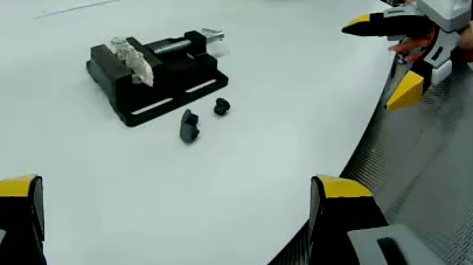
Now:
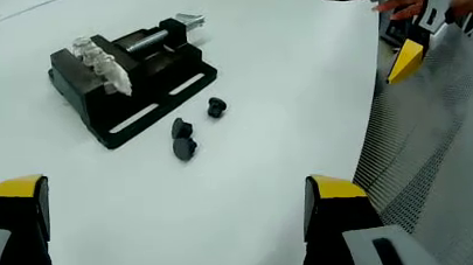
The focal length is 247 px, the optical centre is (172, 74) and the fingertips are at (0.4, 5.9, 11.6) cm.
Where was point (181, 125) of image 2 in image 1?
[189, 115]
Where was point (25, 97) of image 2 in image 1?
[59, 82]
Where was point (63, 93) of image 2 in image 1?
[97, 80]
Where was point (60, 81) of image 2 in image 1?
[95, 69]
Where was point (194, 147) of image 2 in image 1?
[197, 133]
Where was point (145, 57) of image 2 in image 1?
[168, 60]
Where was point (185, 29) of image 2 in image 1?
[205, 41]
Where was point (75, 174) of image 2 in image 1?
[96, 148]
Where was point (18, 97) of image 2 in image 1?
[56, 80]
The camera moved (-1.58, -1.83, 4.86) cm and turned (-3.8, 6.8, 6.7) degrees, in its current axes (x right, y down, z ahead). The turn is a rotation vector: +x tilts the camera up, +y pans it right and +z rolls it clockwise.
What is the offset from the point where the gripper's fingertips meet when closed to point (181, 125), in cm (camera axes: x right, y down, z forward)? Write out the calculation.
Same point in image 1: (189, 115)
Lens distortion: small
Corrected for the turn = (189, 115) rotated by (3.8, -6.8, -6.7) degrees = (163, 98)
Shift in y = 98 - 125 = -27 px
Pixels from centre = 98 - 74 = 24 px
Depth = (focal length × move down - pixels from centre × move ahead) / shift = (247 × (-1.83) - 24 × 4.86) / (-27) = (-452.01 - 116.64) / (-27) = -568.65 / (-27) = 21.1 cm
Right of the camera = (x - centre x) × depth / focal length = (181 - 172) × 21.1 / 247 = 0.8 cm
Down from the camera = (y - centre y) × depth / focal length = (125 - 74) × 21.1 / 247 = 4.4 cm
From the fingertips = (right, down, depth) - fingertips = (0.8, 4.4, 21.1) - (0.4, 5.9, 11.6) = (0.4, -1.5, 9.5) cm
Between the fingers? no
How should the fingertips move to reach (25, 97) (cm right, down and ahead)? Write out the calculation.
Same point in image 1: (59, 82)
Lens distortion: too large to triangulate
Estimated depth ≈ 24.1 cm
Right of the camera ≈ -16.5 cm
Down from the camera ≈ 2.6 cm
From the fingertips = (right, down, depth) - fingertips = (-16.5, 2.6, 24.1) - (0.4, 5.9, 11.6) = (-16.9, -3.3, 12.5) cm
Between the fingers? no
